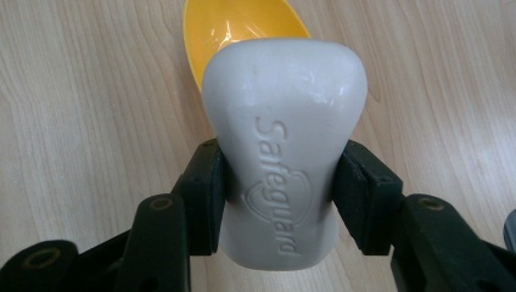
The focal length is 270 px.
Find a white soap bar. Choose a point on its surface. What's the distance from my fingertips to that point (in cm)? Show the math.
Where the fingertips would meet: at (278, 161), depth ~ 11.2 cm
White soap bar: at (285, 84), depth ~ 7.3 cm
Forward = object depth - fingertip depth = 7.3 - 11.2 = -3.9 cm
Right of the fingertips ~ -0.1 cm
Down from the fingertips ~ -2.3 cm
Distance = sqrt(forward**2 + right**2 + down**2) = sqrt((-3.9)**2 + (-0.1)**2 + (-2.3)**2) = 4.5 cm
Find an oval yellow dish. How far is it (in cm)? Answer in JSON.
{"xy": [223, 22], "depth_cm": 19.8}
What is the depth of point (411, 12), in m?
0.244
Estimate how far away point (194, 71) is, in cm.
18.2
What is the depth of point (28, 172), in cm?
18.1
